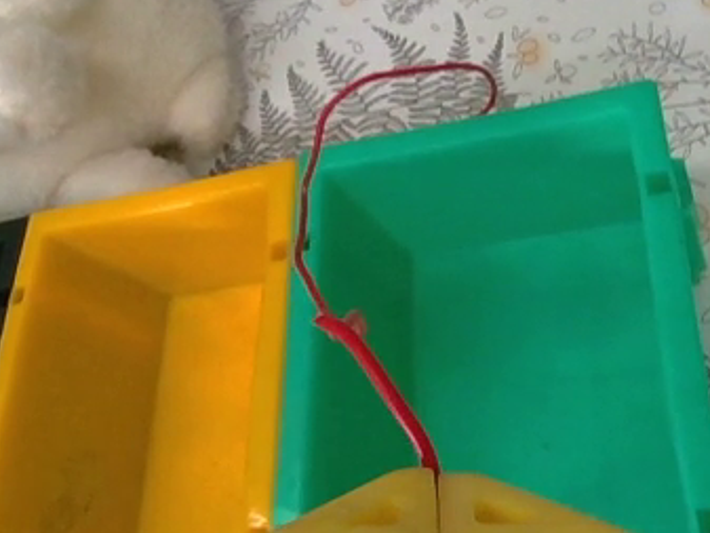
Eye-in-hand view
The distance from the camera to the spot at pixel (708, 64) comes out to 308 millimeters.
The spot at pixel (689, 422) and the spot at pixel (306, 481) differ in depth, and the closer of them is the spot at pixel (689, 422).
The segment joining the spot at pixel (5, 104) and the spot at pixel (306, 481) has a length of 176 millimeters.
Seen from the camera, the spot at pixel (234, 270) lies at a depth of 351 millimeters.
With the spot at pixel (654, 430) set to zero depth, the spot at pixel (178, 1) sits at 111 millimeters.
